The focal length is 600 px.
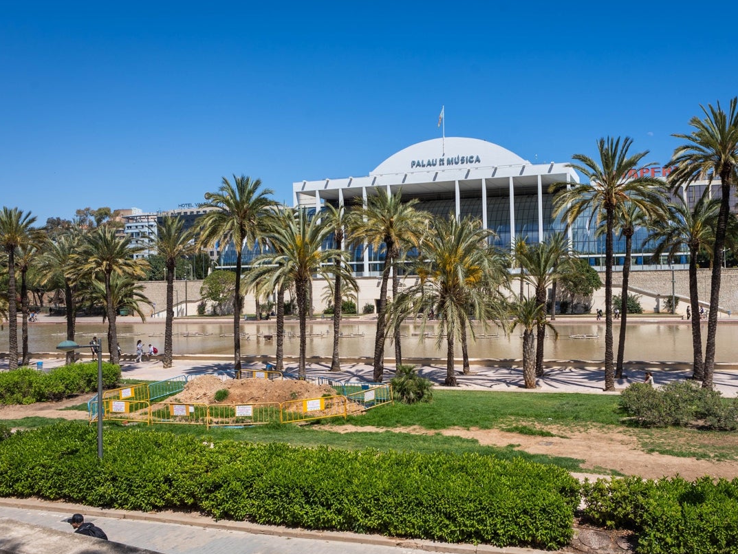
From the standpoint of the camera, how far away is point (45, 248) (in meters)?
42.3

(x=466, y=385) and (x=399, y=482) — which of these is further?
(x=466, y=385)

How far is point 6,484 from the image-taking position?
467 inches

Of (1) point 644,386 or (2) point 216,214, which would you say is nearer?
(1) point 644,386

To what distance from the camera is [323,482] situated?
1003 centimetres

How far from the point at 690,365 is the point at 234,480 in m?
27.2

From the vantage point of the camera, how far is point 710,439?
1535 centimetres

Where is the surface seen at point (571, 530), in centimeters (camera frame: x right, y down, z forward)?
(314, 392, 924)

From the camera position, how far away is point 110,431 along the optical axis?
46.2 ft

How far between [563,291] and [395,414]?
2440 inches

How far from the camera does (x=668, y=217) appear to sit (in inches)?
1084

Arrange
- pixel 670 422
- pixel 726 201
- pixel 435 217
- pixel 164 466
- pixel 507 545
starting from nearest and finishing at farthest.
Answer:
pixel 507 545 → pixel 164 466 → pixel 670 422 → pixel 726 201 → pixel 435 217

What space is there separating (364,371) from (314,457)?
20.0 m

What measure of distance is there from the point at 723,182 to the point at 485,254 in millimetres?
9463

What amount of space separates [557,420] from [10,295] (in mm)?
29062

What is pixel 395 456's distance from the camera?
11.3 metres

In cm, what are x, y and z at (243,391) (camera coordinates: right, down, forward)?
(-449, 409, 2126)

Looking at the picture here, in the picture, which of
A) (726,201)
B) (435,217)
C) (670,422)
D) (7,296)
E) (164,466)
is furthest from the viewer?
(7,296)

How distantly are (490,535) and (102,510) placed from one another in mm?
7095

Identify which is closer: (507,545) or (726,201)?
(507,545)

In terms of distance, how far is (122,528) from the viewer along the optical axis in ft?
33.8

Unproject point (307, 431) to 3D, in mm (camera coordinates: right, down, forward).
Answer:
(-1783, 4483, 17291)

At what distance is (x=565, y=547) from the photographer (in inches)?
361
